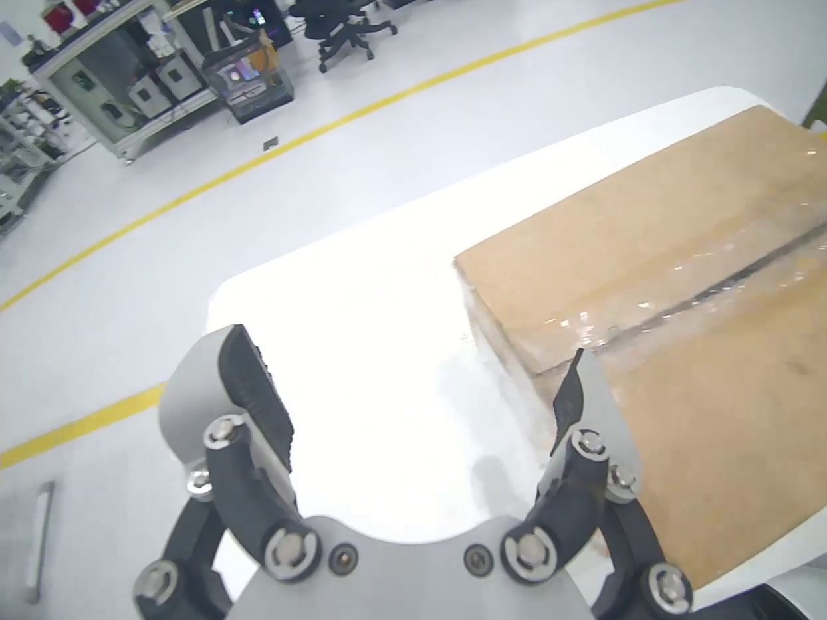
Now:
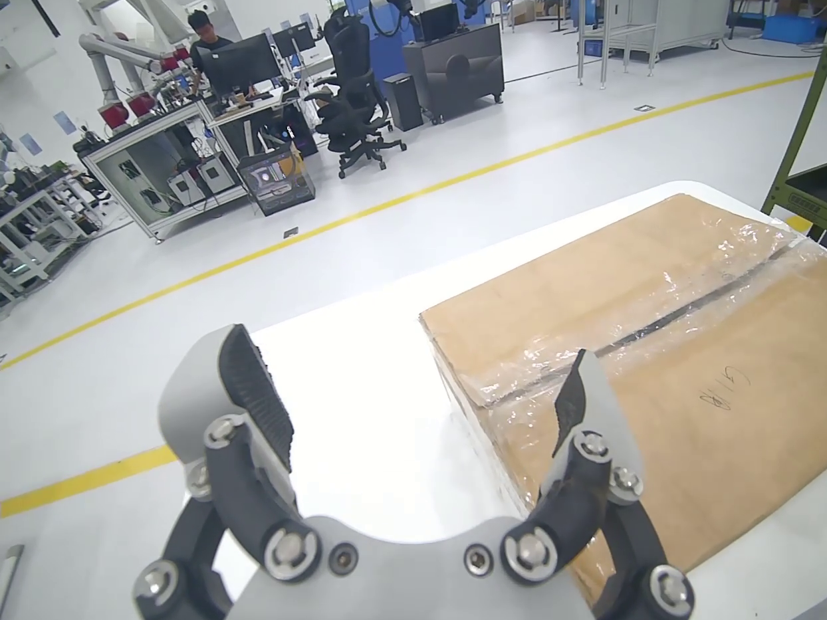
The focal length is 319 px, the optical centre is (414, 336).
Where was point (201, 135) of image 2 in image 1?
[157, 30]
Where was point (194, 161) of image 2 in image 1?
[153, 63]
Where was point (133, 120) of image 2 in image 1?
[80, 21]
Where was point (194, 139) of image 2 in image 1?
[150, 36]
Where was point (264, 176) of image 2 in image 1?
[234, 75]
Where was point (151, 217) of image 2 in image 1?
[117, 135]
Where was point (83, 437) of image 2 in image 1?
[92, 375]
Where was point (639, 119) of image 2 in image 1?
[672, 0]
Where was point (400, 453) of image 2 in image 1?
[409, 400]
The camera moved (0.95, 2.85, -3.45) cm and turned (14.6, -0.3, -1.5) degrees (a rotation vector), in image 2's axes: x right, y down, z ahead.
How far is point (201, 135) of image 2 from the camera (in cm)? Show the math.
Match in image 1: (157, 30)
Lens distortion: too large to triangulate
Depth by eye ≈ 295.8 cm
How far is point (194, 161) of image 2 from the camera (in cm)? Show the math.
Match in image 1: (153, 63)
Lens distortion: too large to triangulate
Depth by eye ≈ 274.8 cm
